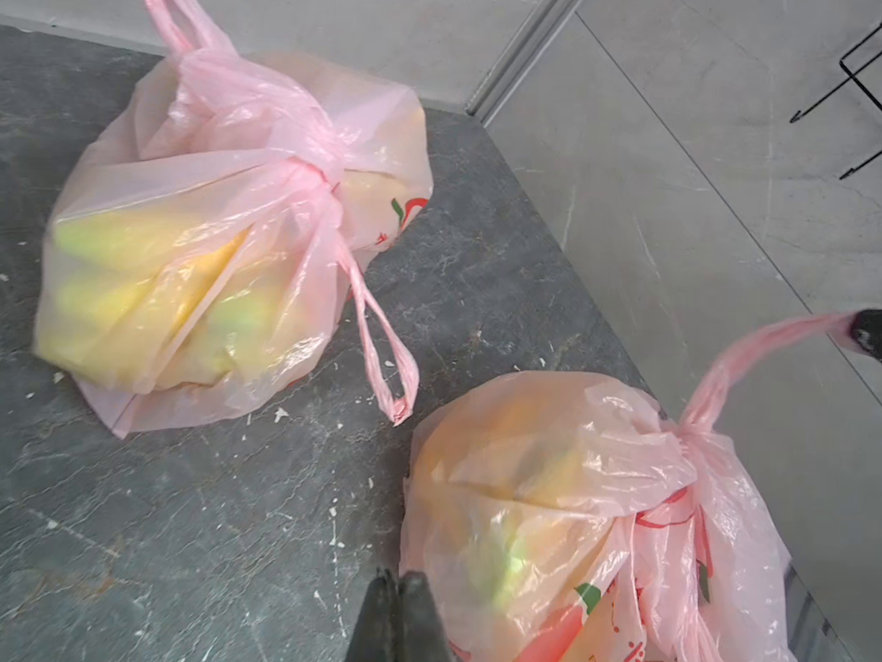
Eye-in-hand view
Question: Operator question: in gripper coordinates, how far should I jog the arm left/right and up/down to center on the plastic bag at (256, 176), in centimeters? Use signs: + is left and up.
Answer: 7.1, 4.3

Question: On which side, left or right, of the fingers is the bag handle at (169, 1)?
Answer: left

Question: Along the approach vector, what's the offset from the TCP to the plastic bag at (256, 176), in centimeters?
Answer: 19.0

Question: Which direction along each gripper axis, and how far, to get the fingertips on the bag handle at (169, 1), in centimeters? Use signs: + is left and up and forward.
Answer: 11.9, 11.8, 23.6

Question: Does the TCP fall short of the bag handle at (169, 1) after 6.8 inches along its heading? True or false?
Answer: True.

